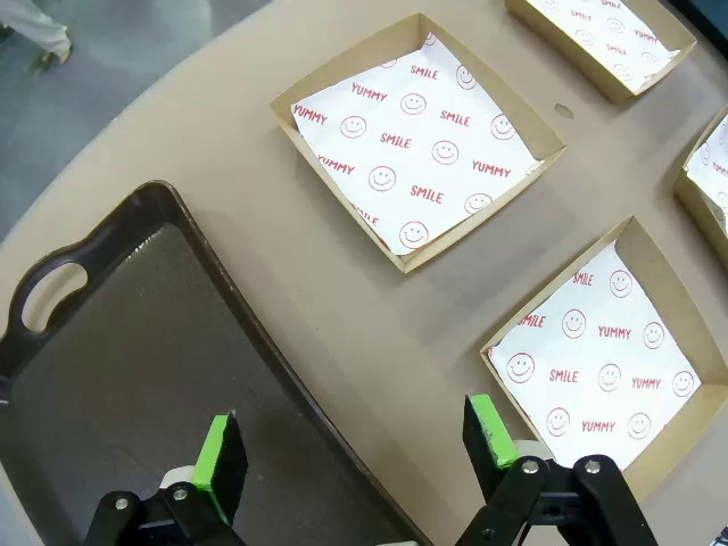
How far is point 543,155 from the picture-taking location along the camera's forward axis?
24.3 cm

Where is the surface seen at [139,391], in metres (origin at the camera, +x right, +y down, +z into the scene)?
(-0.150, 0.076, 0.251)

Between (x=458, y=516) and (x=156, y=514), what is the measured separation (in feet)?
0.671

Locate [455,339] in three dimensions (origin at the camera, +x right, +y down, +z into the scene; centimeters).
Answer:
(6.0, 3.5, 24.5)

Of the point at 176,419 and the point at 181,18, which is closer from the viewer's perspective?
the point at 176,419

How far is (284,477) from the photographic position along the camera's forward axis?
23.4cm

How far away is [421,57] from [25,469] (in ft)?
1.549

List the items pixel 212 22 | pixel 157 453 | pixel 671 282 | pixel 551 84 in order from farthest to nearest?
pixel 212 22
pixel 551 84
pixel 157 453
pixel 671 282

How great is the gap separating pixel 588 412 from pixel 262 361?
0.684ft

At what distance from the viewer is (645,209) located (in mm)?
248

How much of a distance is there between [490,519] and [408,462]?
0.571 feet

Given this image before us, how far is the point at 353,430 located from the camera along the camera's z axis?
24.2cm

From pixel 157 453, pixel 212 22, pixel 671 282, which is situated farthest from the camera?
pixel 212 22

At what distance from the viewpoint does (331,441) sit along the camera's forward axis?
9.24 inches

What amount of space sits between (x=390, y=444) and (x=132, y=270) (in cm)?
21.3

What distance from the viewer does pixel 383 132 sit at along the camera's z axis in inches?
10.48

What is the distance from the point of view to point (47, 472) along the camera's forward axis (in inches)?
9.82

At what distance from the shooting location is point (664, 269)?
0.212 m

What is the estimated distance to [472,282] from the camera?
0.250m

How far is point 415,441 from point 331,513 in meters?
0.070

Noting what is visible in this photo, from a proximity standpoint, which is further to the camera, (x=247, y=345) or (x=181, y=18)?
(x=181, y=18)

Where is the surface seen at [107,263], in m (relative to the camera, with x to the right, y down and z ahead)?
(-0.186, -0.014, 0.269)

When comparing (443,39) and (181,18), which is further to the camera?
(181,18)
